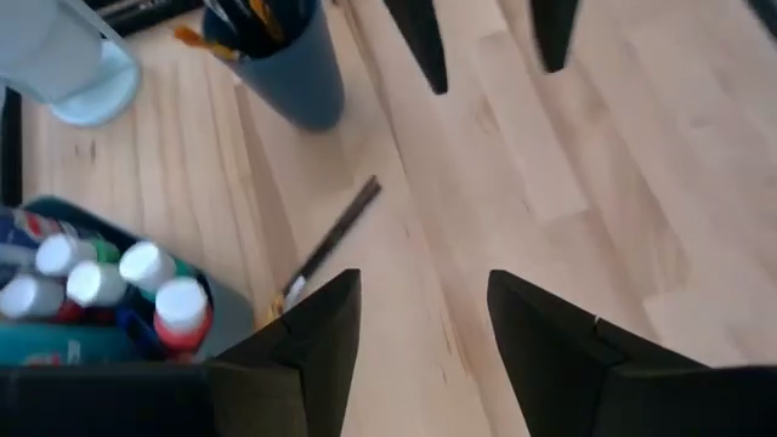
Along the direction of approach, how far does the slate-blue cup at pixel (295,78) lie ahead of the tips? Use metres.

0.207

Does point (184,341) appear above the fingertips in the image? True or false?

False

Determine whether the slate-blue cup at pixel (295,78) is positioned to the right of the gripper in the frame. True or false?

False

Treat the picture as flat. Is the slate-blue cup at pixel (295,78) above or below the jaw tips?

Above

